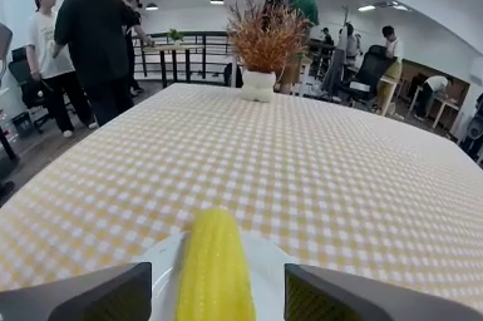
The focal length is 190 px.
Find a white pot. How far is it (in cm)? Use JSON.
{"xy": [259, 80], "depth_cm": 47.6}
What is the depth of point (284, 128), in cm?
39.3
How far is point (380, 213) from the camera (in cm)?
21.7
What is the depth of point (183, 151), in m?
0.31
